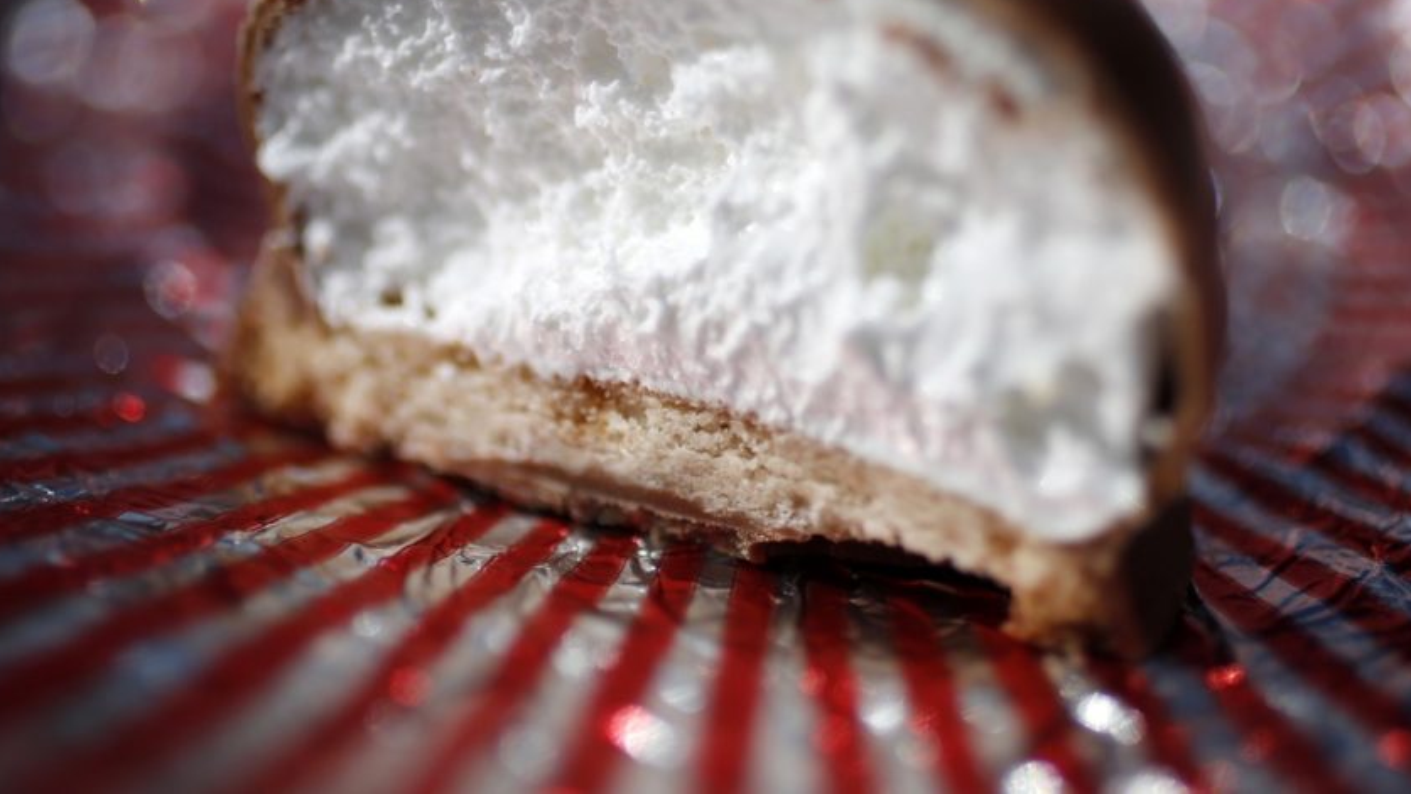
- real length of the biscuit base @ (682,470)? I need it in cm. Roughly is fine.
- Approximately 5 centimetres.
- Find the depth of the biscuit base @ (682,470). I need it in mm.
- The camera is 99 millimetres from the biscuit base @ (682,470).
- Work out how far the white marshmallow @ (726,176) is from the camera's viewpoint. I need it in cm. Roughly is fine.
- The white marshmallow @ (726,176) sits about 9 centimetres away.
